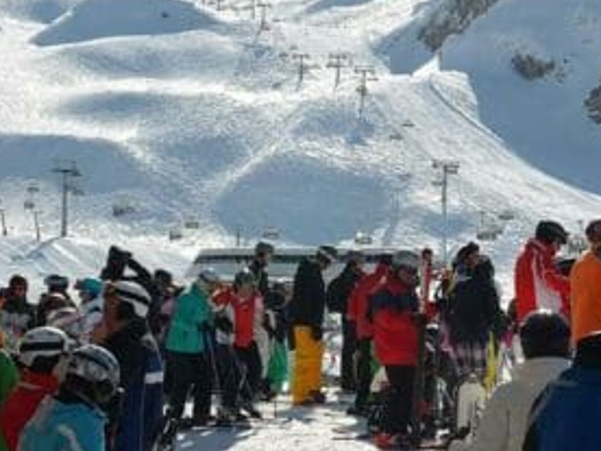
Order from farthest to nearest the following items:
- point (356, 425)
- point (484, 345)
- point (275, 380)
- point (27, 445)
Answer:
1. point (275, 380)
2. point (356, 425)
3. point (484, 345)
4. point (27, 445)

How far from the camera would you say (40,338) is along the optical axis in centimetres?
739

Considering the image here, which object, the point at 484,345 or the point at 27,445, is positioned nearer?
the point at 27,445

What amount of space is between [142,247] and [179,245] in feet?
22.5

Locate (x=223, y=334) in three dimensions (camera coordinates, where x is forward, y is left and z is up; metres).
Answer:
(16.96, 0.79, -1.11)

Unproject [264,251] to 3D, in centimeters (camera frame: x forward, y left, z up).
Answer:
(1818, 39, -28)

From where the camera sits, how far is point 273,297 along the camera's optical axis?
21.8 meters

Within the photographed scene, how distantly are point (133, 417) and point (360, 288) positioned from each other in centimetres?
915

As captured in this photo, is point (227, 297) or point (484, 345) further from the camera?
point (227, 297)

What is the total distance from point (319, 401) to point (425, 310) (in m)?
5.48

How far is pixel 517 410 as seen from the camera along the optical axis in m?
6.55

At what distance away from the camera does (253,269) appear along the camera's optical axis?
60.9 feet

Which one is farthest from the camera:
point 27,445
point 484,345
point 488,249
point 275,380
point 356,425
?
point 488,249

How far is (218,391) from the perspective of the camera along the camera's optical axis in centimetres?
1656

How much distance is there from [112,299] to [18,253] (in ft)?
177

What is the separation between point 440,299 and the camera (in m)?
16.0

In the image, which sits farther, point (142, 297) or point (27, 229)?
point (27, 229)

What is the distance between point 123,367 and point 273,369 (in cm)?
1276

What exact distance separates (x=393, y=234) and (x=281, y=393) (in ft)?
186

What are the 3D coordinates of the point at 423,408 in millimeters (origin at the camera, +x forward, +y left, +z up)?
(14366, -1061, -1578)

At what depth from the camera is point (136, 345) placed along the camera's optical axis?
7.61 meters

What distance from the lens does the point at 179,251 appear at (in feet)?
226

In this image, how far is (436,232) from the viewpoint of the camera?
78.6m
